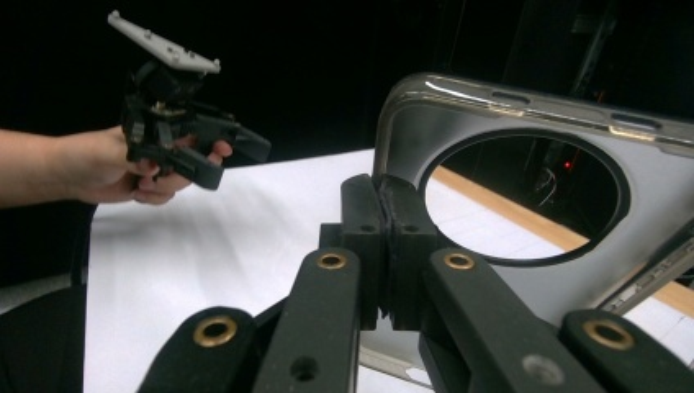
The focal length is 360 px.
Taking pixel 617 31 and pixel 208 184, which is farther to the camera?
pixel 617 31

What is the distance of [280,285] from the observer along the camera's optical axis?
344 millimetres

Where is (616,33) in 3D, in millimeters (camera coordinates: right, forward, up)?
(1263, 1643, 765)

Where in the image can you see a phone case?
[524, 197]

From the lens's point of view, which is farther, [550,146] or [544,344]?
[550,146]

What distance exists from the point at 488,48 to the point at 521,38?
11.8 centimetres

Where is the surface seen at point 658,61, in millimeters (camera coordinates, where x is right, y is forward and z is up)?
(1255, 1414, 546)

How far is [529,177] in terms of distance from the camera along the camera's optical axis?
1857 mm

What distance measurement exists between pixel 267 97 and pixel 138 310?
3.471 ft

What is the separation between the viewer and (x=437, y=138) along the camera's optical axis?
0.11 m

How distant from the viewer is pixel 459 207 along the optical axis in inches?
20.73

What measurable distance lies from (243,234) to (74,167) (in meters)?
0.17

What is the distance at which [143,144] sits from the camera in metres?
0.29

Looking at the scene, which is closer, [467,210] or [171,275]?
[171,275]

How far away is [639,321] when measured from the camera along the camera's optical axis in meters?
0.34

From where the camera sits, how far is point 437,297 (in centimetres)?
6.9

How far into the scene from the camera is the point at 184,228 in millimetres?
416

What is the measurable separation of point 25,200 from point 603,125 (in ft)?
1.48
